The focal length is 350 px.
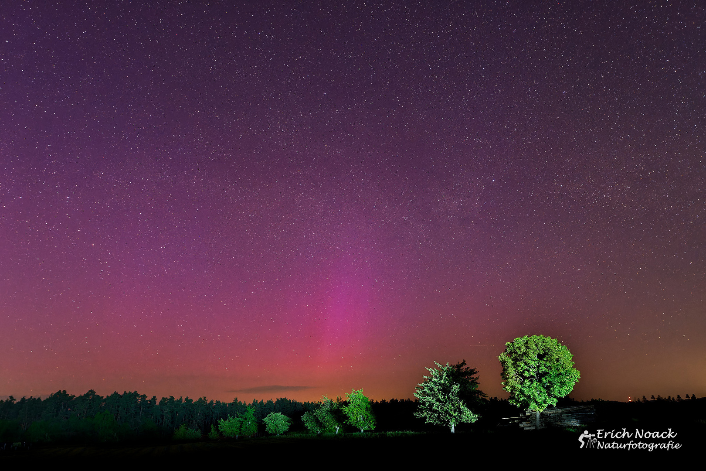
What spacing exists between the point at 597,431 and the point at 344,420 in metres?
57.2

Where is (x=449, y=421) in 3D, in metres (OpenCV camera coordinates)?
(11.85, 22.71, 42.28)

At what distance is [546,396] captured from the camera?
121 ft

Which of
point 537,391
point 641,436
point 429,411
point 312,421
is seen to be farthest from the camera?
point 312,421

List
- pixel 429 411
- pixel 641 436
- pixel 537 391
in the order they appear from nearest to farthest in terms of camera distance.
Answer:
pixel 641 436, pixel 537 391, pixel 429 411

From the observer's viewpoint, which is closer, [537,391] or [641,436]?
[641,436]

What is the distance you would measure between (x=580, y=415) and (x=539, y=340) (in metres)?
9.50

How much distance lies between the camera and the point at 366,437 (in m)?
41.6

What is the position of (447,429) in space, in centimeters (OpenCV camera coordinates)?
(1298, 2664, 4759)

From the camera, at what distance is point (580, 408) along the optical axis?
38406mm

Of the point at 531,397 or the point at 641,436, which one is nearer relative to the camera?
the point at 641,436

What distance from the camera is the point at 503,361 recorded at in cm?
3912

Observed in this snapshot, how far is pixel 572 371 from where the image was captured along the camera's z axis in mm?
36531

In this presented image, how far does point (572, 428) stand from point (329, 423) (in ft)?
165

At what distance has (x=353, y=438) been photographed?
4319 cm

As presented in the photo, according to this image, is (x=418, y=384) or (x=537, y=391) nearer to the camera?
(x=537, y=391)

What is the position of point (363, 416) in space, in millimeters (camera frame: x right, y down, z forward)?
(2025, 34338, 65625)

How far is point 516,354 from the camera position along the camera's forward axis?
38469 mm

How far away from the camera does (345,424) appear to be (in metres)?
72.5

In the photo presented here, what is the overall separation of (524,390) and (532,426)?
888cm

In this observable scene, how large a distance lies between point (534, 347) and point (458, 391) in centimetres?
1152

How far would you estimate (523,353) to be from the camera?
125ft

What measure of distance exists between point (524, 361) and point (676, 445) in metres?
24.8
